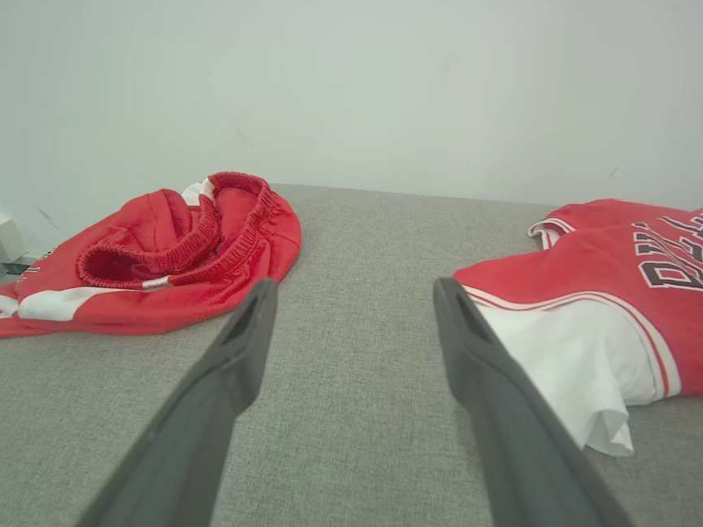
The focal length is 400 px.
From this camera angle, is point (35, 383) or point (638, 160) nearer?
point (35, 383)

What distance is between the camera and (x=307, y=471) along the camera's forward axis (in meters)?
0.19

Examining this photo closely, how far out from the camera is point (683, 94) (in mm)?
515

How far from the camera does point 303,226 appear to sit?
15.53 inches

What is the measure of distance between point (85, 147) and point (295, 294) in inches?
25.60

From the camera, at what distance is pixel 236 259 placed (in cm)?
30.1

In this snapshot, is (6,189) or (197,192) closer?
(197,192)

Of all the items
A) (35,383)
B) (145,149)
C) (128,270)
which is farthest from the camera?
(145,149)

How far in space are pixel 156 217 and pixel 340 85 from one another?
37.6 centimetres

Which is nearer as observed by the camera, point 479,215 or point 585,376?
point 585,376

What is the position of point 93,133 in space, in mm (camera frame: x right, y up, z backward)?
(-461, 233, -692)

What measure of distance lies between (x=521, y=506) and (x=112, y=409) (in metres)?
0.24

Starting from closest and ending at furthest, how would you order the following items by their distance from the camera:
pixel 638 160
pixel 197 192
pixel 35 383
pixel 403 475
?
pixel 403 475 → pixel 35 383 → pixel 197 192 → pixel 638 160

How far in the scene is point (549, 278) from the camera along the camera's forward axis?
0.833 ft

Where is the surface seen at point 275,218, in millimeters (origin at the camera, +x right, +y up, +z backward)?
(-67, 40, -350)

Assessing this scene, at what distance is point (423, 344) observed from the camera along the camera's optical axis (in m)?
0.26

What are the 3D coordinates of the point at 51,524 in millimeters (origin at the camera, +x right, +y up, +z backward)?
(-144, -125, -173)

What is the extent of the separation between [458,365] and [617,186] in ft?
2.11

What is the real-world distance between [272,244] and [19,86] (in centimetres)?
69.2

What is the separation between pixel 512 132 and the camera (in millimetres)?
577

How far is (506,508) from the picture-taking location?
0.208 feet

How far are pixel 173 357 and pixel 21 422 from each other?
0.09 m

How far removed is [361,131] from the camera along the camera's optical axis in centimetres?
61.4
